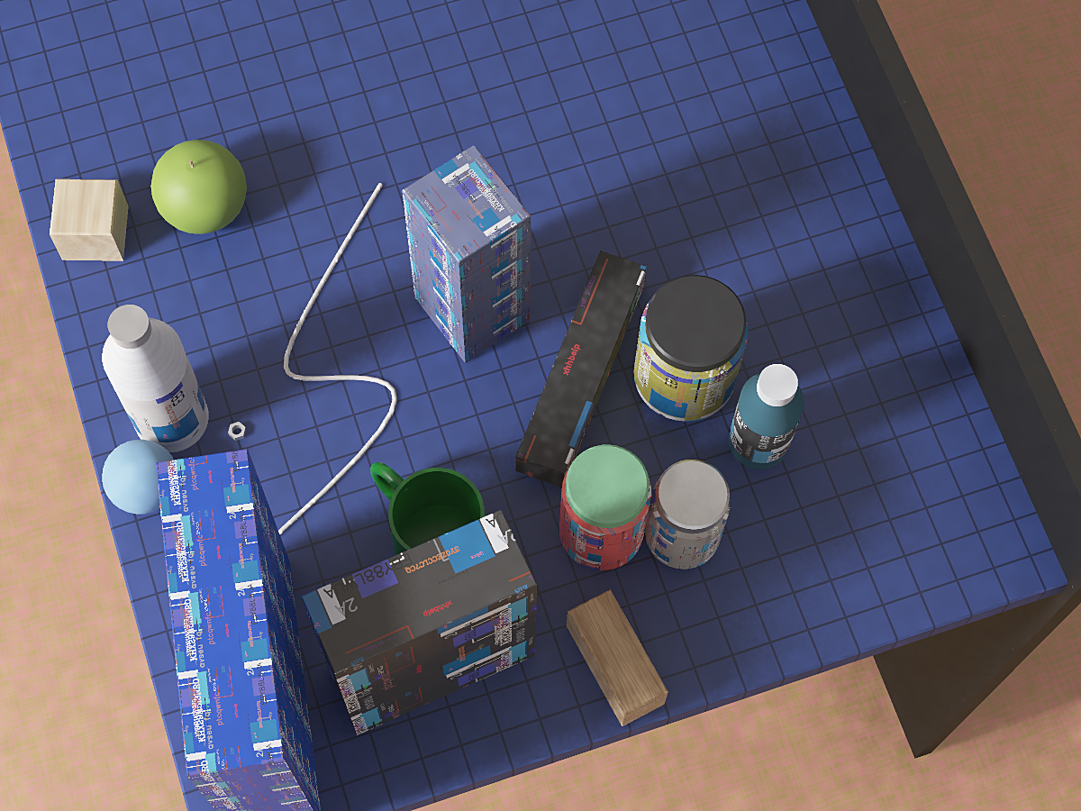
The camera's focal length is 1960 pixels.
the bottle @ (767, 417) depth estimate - 1.52 m
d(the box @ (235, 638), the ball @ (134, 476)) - 0.30 m
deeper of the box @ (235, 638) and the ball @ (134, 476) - The ball
